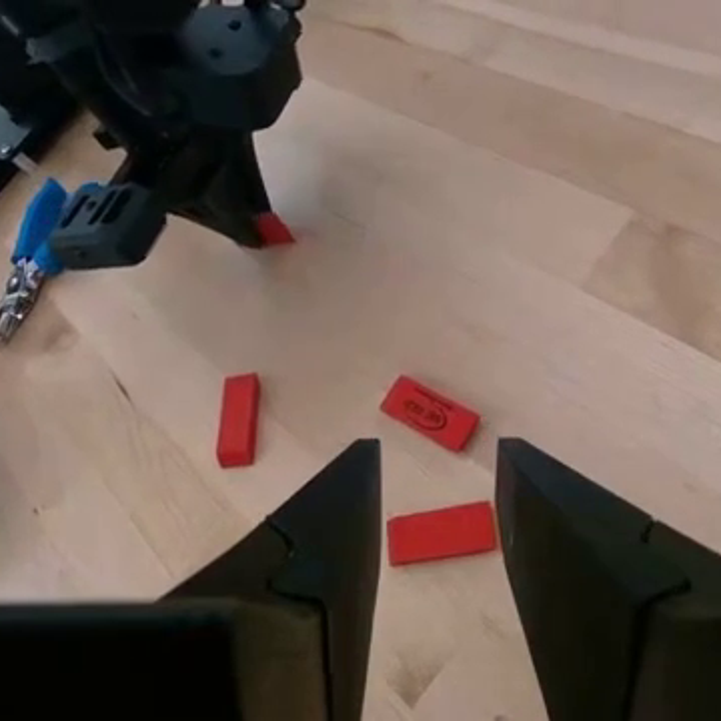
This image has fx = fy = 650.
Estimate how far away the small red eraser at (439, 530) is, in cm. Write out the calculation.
True span ≈ 2.0 cm
Opposite edges: (436, 511), (444, 558)
Span in pixels = sqrt((444 - 436)^2 + (558 - 511)^2) = 48 px
Distance = focal length * true span / span in pixels = 650 * 2.0 / 48 = 27.1 cm
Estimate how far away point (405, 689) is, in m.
0.27
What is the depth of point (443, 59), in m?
0.41
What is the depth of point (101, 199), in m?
0.30
